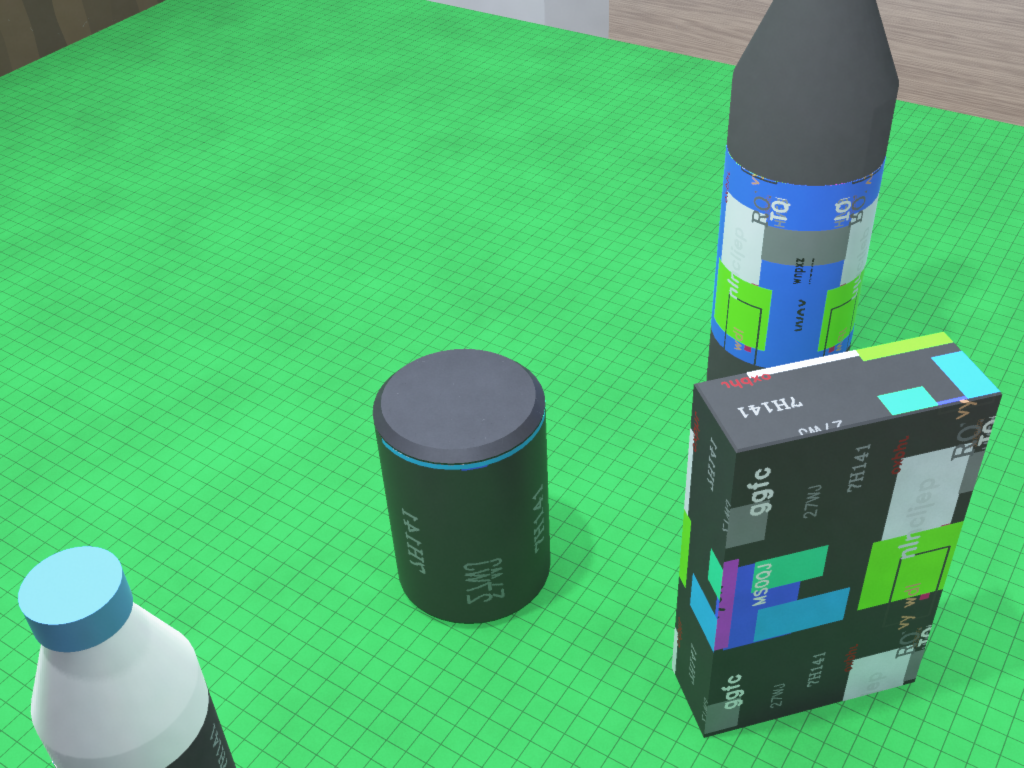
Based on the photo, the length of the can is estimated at 125 mm.
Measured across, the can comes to 71 mm.
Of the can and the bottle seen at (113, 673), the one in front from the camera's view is the bottle.
